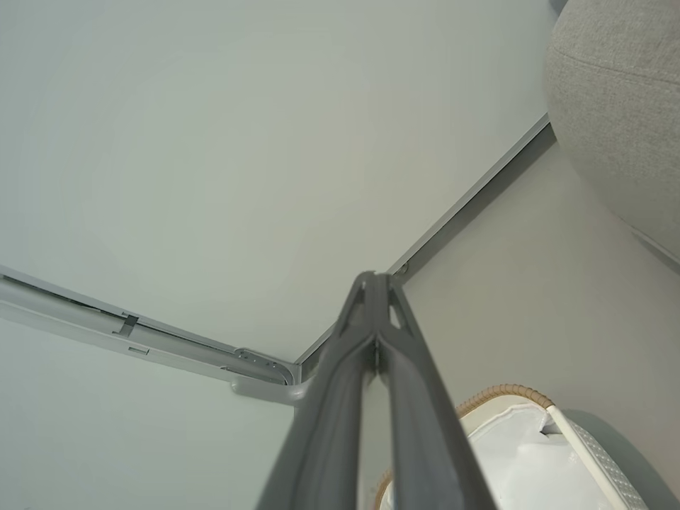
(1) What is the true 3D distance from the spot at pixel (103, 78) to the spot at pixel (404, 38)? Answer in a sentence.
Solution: The distance is about 0.440 m.
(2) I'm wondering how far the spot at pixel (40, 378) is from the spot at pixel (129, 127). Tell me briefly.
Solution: Around 0.431 m.
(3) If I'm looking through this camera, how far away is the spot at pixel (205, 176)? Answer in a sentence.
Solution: That's 0.612 m.
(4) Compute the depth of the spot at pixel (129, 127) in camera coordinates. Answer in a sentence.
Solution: It's about 0.550 m away.
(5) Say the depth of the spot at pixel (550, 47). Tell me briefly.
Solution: 0.297 m.
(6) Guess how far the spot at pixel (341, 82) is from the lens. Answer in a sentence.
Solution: Its depth is about 0.537 m.
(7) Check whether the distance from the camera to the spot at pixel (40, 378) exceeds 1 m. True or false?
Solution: false
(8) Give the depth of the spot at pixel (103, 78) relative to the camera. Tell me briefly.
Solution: Close to 0.505 m.
